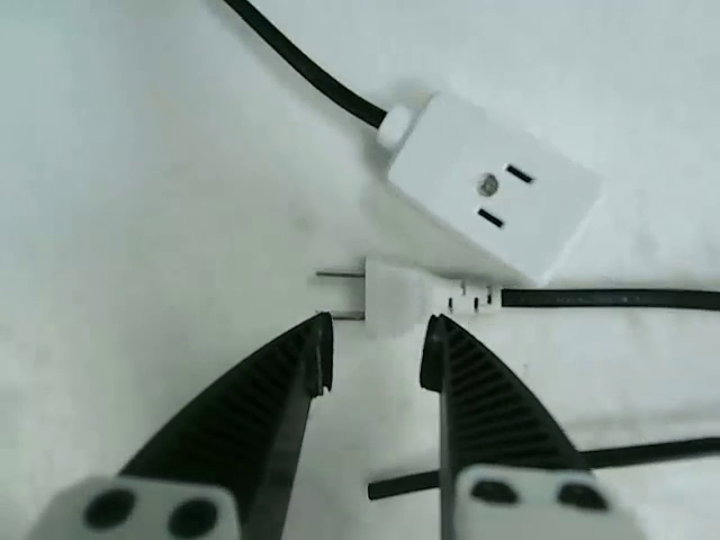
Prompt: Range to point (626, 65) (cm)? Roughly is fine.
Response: 13

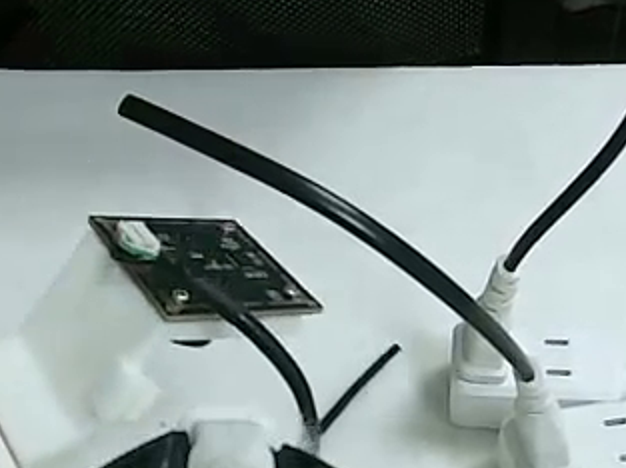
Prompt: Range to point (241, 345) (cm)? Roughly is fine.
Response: 31

